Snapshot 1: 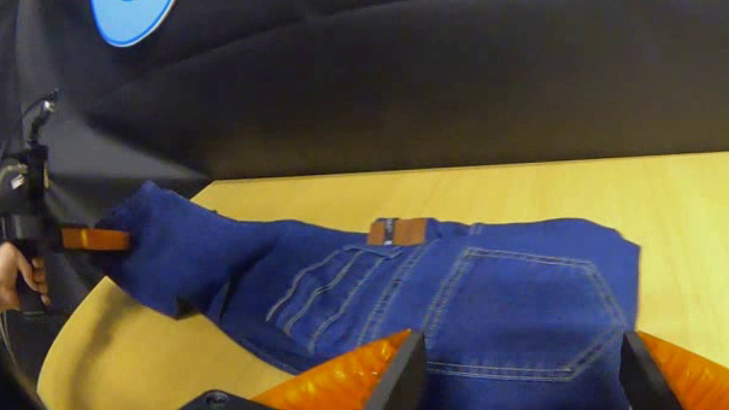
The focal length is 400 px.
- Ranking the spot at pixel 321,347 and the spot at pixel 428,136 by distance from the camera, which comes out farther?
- the spot at pixel 428,136
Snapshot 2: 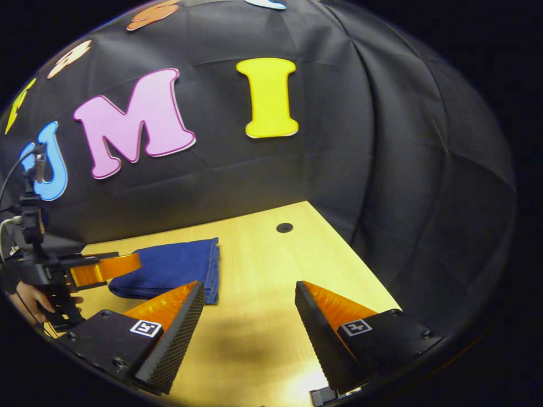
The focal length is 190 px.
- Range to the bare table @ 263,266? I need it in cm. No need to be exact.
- 44 cm
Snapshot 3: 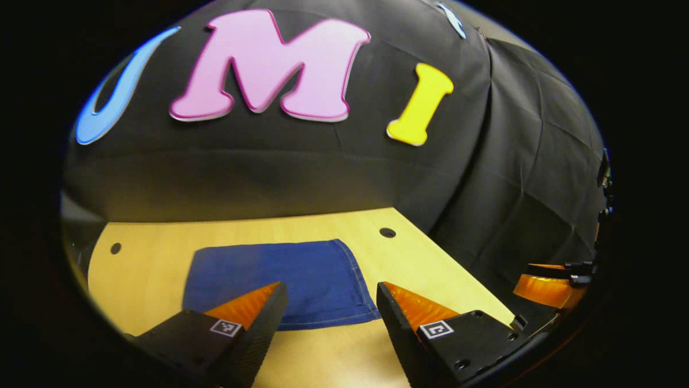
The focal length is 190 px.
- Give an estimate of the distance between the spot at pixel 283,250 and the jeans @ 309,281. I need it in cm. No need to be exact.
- 10 cm
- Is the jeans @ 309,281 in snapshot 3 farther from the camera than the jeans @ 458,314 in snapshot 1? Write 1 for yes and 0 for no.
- 1
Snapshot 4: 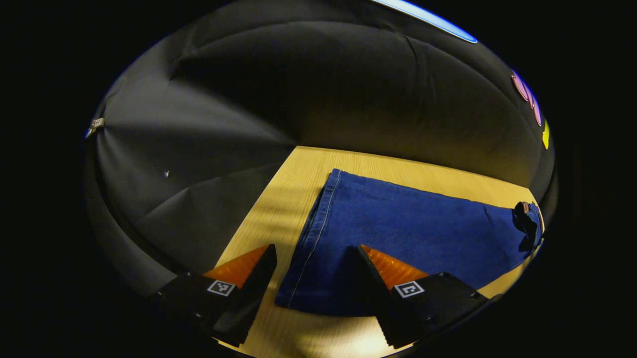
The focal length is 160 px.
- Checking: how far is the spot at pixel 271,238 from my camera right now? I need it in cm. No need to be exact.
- 16 cm
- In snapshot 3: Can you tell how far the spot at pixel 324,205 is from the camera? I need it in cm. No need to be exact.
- 51 cm
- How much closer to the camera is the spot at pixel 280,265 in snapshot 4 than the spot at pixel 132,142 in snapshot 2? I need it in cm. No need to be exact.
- 24 cm
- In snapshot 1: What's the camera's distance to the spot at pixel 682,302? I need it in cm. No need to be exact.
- 20 cm
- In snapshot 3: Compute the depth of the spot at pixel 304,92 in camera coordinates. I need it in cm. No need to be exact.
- 30 cm
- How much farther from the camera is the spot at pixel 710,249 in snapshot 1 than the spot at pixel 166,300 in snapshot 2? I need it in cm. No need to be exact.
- 13 cm
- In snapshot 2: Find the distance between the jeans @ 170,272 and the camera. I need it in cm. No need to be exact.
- 38 cm
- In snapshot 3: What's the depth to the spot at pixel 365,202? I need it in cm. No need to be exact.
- 58 cm
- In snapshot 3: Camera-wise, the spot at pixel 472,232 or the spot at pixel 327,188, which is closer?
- the spot at pixel 327,188
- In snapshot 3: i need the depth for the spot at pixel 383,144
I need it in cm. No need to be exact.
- 47 cm
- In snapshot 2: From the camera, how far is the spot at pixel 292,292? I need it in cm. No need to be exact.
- 35 cm
